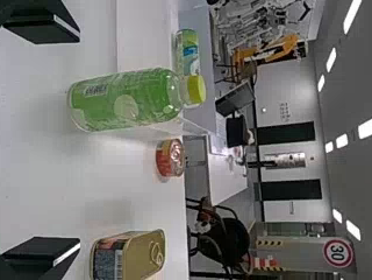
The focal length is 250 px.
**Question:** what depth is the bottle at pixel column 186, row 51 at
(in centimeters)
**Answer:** 60.4 cm

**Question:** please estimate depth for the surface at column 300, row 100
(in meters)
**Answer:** 8.316 m

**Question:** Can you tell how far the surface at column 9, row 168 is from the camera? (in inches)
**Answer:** 9.2 in

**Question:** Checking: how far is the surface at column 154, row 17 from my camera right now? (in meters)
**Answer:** 0.402 m

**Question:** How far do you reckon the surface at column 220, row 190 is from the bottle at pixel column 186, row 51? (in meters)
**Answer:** 0.906 m

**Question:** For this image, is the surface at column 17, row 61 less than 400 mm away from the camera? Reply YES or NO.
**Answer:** YES

